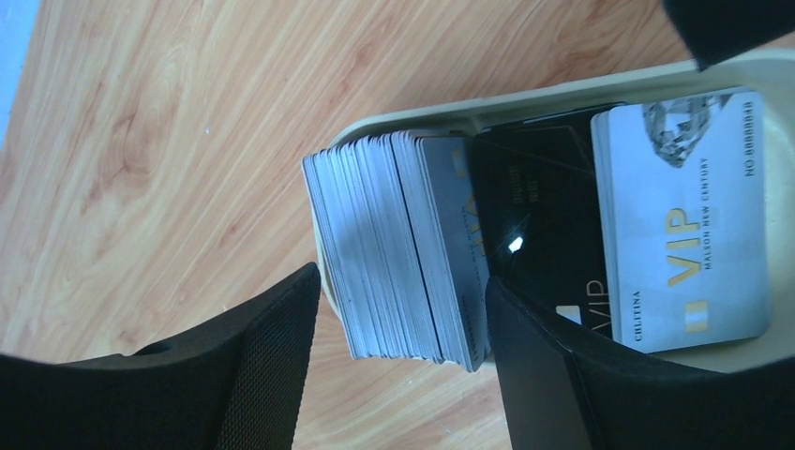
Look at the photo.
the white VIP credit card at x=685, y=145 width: 54 millimeters.
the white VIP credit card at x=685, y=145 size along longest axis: 87 millimeters.
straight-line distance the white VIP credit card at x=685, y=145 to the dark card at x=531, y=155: 50 millimeters.
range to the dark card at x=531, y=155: 151 millimeters.
